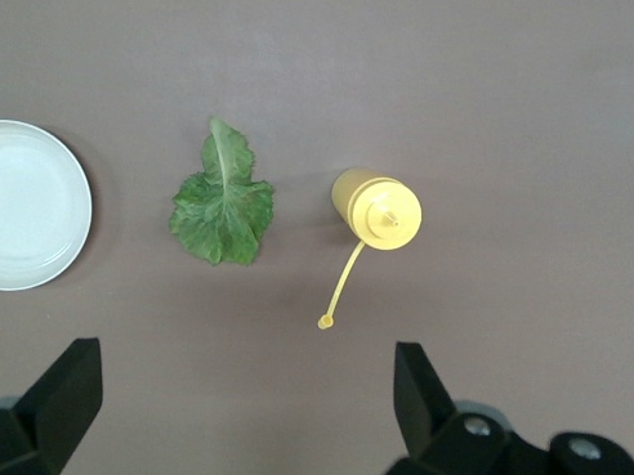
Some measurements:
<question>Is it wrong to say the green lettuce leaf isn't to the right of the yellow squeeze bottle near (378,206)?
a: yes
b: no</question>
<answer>b</answer>
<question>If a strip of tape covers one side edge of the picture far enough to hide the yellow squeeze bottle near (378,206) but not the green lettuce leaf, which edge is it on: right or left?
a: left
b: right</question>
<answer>b</answer>
